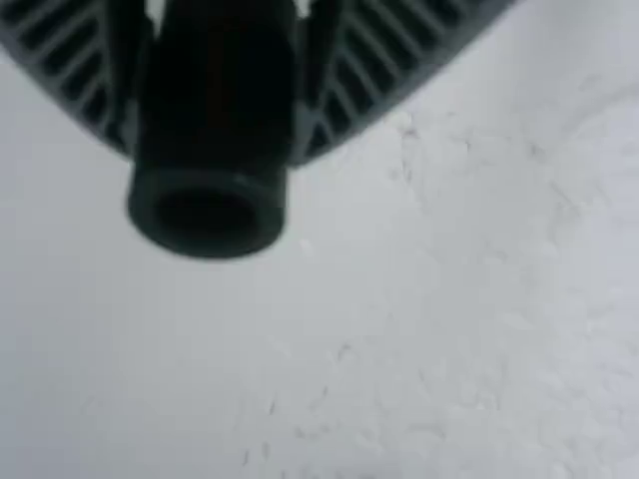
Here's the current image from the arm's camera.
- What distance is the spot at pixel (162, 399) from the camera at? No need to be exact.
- approximately 282 mm
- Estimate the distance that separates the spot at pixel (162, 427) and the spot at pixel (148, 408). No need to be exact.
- approximately 15 mm
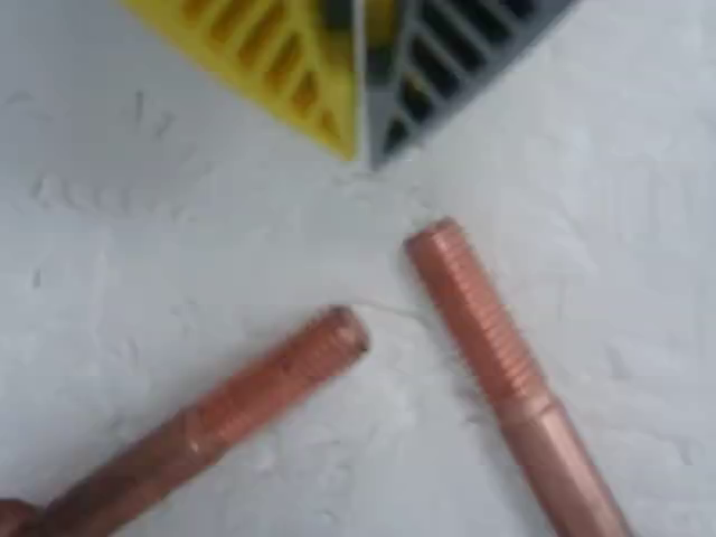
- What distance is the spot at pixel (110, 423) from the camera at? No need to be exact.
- approximately 142 mm
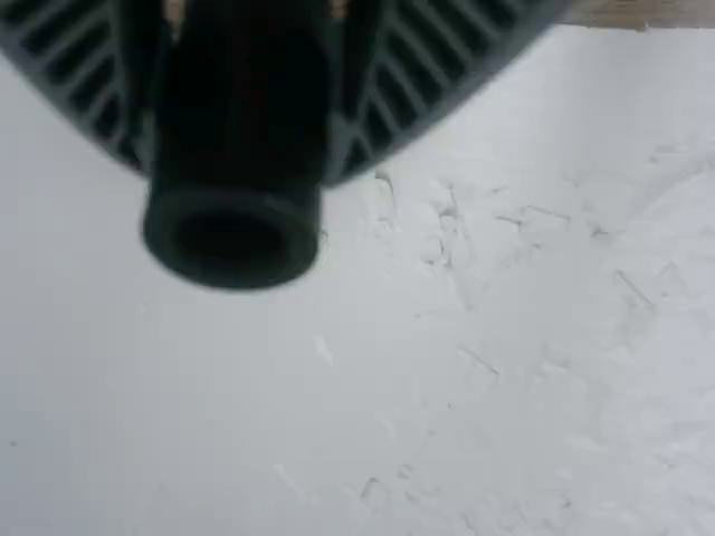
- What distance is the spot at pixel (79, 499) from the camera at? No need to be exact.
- approximately 280 mm
